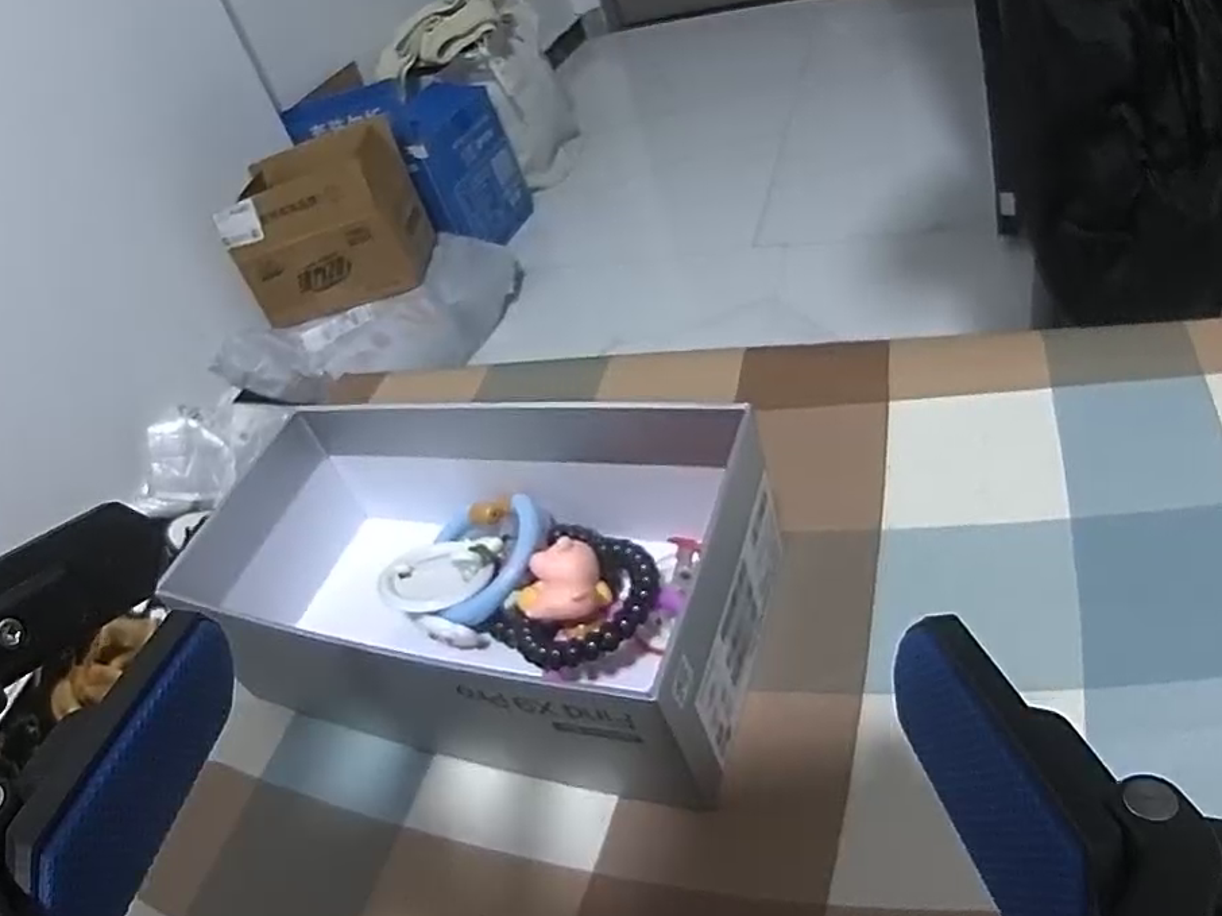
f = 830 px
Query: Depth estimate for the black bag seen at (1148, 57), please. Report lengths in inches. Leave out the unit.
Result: 12.4
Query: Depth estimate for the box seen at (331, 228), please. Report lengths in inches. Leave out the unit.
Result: 44.3
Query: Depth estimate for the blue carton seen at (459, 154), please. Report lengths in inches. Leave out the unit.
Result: 52.9
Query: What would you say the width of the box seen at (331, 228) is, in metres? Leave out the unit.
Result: 0.285
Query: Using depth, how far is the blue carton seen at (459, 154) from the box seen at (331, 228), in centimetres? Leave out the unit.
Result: 31.2
